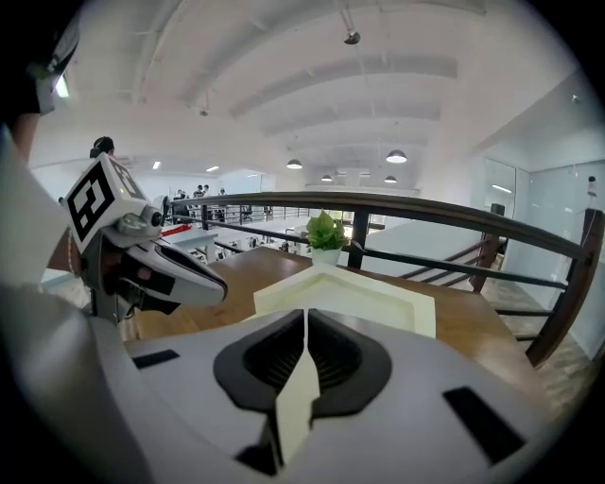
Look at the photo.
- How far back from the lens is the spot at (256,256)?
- 61.2 centimeters
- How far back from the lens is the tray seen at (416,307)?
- 22.3 centimeters
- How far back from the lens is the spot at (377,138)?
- 356.9 centimeters
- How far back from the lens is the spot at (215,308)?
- 28.6 centimeters
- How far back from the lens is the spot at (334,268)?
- 39.6 centimeters
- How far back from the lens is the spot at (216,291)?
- 12.7 centimeters
